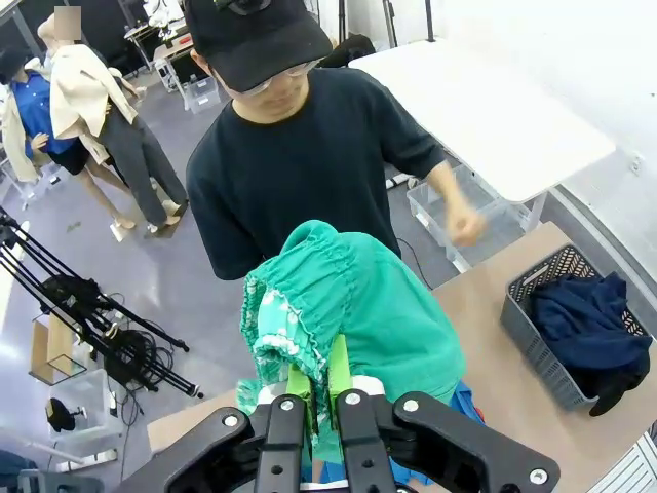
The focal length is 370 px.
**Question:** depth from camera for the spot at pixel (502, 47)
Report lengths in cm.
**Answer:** 189.7 centimeters

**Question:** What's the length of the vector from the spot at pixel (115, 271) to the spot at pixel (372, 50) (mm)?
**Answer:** 2681 millimeters

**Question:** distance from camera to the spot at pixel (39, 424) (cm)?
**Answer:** 182.2 centimeters

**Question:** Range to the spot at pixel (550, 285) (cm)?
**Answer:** 68.3 centimeters

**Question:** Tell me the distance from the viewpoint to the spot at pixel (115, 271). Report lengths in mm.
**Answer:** 2421 millimeters

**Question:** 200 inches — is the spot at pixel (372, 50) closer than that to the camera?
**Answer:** Yes

